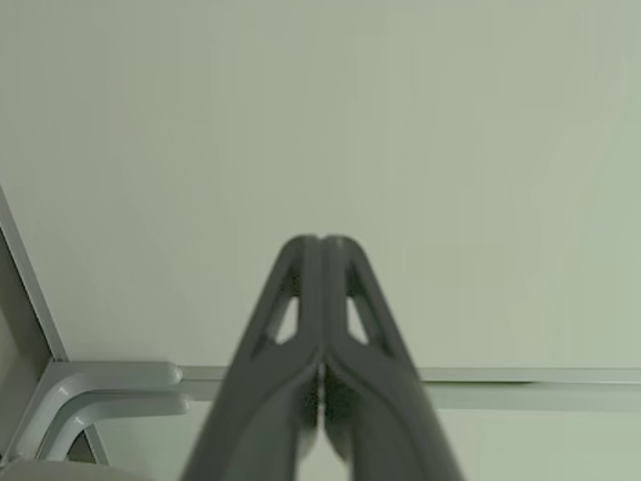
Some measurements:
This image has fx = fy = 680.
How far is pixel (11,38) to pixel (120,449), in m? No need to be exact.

Close to 0.62 metres.

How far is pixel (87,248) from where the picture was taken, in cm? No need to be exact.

The camera is 84 centimetres from pixel (87,248).

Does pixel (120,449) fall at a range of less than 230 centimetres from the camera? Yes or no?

yes

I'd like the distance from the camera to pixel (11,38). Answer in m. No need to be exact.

The camera is 0.71 metres from pixel (11,38).

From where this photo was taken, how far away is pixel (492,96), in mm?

Depth: 709 millimetres.

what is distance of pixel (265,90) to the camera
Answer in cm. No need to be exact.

I'd estimate 73 centimetres.

